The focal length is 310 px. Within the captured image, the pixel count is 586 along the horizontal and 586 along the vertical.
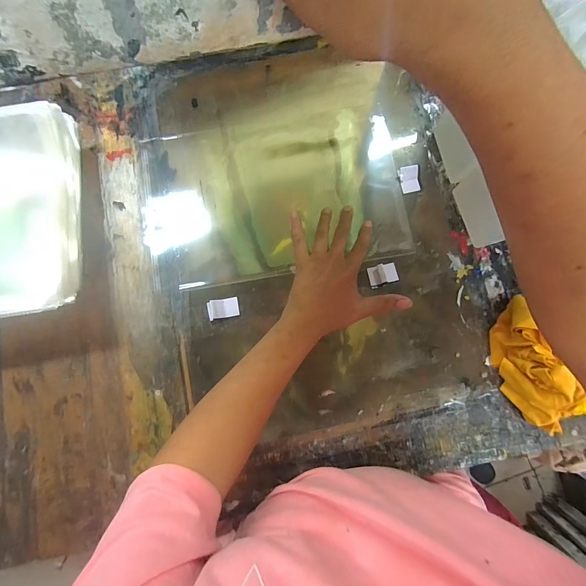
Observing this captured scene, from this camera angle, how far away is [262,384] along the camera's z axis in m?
0.351

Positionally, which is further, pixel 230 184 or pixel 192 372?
pixel 230 184

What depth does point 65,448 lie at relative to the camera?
41.0 centimetres

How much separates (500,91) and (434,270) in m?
0.339

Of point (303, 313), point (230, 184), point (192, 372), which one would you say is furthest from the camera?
point (230, 184)

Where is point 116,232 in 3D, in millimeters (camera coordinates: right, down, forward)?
(-260, -89, 461)

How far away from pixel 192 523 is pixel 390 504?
0.573 ft

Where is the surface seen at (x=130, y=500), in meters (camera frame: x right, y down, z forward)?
(-0.145, 0.185, 0.279)

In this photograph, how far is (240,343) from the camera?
0.436 m

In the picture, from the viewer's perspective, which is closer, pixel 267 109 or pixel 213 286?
pixel 213 286

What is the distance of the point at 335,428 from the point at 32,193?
0.490m

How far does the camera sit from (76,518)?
15.59 inches

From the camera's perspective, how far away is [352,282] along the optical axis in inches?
16.01

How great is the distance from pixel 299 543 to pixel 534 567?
15.6 cm

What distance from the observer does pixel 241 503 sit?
398mm

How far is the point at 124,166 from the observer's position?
0.478 m

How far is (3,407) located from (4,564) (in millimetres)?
188

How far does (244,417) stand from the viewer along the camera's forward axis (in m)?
0.336

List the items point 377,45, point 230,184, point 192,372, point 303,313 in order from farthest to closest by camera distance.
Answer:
point 230,184 > point 192,372 > point 303,313 > point 377,45

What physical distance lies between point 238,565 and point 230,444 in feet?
0.344

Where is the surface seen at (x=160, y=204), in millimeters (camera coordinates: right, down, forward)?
(-199, -133, 467)

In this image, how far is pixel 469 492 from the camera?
0.443 meters

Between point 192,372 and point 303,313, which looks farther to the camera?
point 192,372
